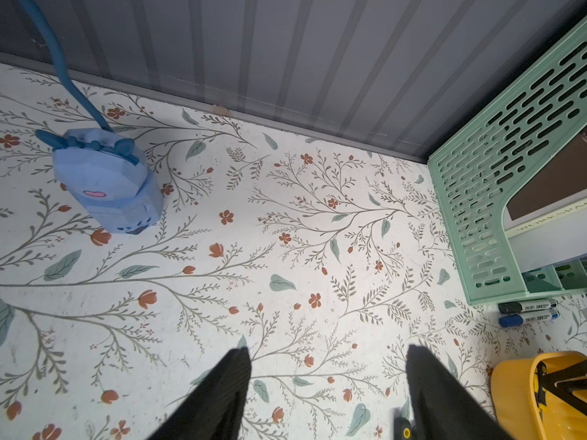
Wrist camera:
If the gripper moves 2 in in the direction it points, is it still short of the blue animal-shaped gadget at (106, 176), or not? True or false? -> True.
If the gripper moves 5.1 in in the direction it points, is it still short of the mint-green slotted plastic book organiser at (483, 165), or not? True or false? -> True.
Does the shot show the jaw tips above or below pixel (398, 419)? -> Above.
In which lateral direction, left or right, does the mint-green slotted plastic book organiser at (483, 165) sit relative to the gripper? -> right
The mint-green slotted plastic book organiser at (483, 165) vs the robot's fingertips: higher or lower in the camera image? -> Higher.
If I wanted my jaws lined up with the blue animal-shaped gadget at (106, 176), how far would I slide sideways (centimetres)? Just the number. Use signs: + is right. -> -16.0
